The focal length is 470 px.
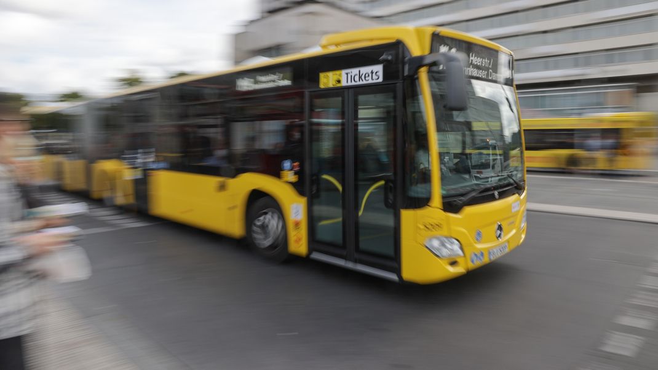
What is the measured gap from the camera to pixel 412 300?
5.09m

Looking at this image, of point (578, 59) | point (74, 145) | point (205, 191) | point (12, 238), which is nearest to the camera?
point (12, 238)

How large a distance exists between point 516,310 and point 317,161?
2781mm

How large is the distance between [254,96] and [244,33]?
136 ft

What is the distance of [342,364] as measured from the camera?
12.1 ft

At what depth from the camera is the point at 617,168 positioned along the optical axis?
2120cm

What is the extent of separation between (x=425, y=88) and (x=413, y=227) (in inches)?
55.0

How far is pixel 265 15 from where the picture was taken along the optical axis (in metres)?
42.3

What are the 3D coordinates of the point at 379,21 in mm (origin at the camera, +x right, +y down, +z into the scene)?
(5881, -18999, 54031)

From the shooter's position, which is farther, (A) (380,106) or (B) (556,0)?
(B) (556,0)

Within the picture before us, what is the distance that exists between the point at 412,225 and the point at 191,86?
4.89m

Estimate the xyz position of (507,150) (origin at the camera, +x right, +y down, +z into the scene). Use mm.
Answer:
(2113, -412, 5531)

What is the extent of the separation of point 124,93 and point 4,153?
8.49 meters

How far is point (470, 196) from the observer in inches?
191

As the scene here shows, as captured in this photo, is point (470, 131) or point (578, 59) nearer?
point (470, 131)

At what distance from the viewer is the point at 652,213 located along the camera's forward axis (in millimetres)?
10773

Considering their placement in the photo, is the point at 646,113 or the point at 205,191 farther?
the point at 646,113

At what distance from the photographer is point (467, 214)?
4.78m

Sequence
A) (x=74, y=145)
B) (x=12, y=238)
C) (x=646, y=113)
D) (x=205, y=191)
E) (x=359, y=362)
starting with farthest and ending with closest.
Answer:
1. (x=646, y=113)
2. (x=74, y=145)
3. (x=205, y=191)
4. (x=359, y=362)
5. (x=12, y=238)

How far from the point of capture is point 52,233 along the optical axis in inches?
89.8

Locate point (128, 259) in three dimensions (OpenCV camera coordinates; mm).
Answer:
(-2967, 1095, 6887)

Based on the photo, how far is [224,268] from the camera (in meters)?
6.37

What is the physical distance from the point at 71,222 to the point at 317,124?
6.82 m
